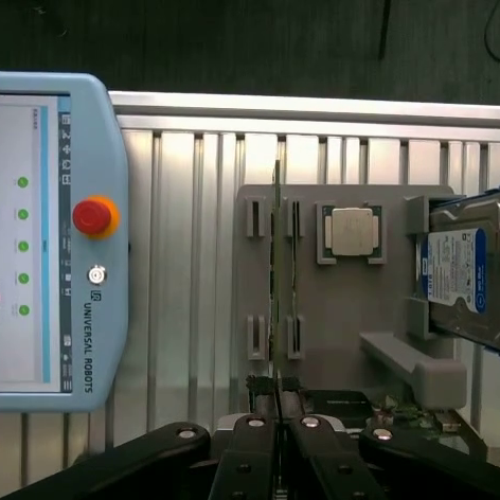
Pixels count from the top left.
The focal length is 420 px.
If I'm looking through this camera, how far away is the round red button?
A) 0.157m
B) 0.073m
C) 0.339m
C
the round red button how wide
0.030m
